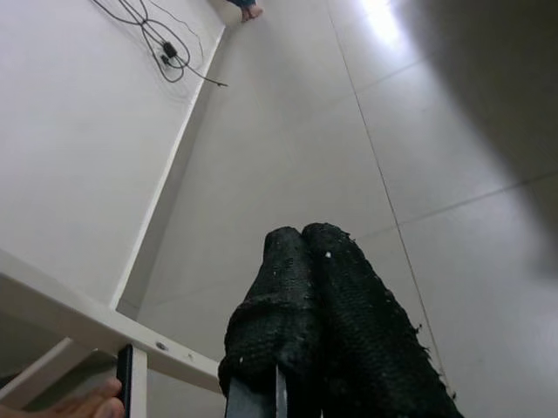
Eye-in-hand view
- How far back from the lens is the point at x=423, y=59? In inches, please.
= 41
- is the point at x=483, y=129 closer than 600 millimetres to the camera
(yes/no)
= No
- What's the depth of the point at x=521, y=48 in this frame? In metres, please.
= 0.88
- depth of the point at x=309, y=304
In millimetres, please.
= 64
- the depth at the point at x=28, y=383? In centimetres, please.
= 44
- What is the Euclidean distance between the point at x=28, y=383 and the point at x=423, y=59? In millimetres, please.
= 1159
